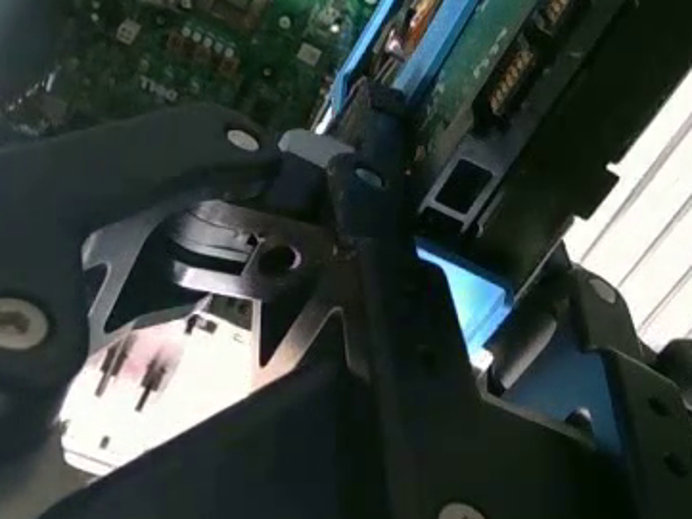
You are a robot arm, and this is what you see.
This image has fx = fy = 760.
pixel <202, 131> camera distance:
11 centimetres
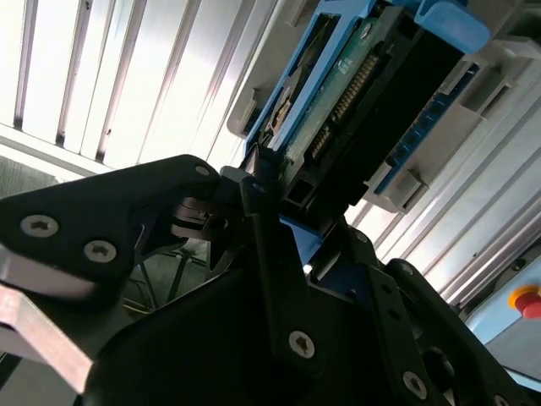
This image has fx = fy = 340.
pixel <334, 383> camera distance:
7 centimetres
